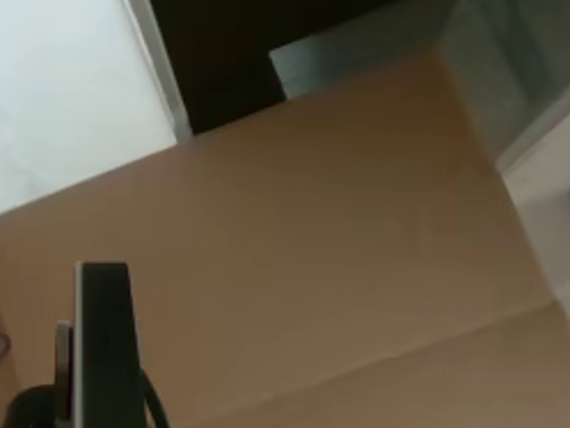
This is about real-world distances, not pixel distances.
Pixel (81,159) and pixel (198,131) are 0.197 meters apart.
The front-to-back separation from pixel (323,177) back to pixel (529,94) is 1.194 meters.
From the lens, pixel (264,236) is about 1.105 meters away.
Pixel (81,159) is at a depth of 1.063 meters.
The range from the camera to pixel (198,131) is 1.167 meters.
In the real scene, pixel (122,145) and pixel (264,236) are separated by 0.248 meters, point to point.
Pixel (122,145) has a depth from the camera of 1.077 meters.
The distance between the lens and pixel (289,294) is 1.083 meters.
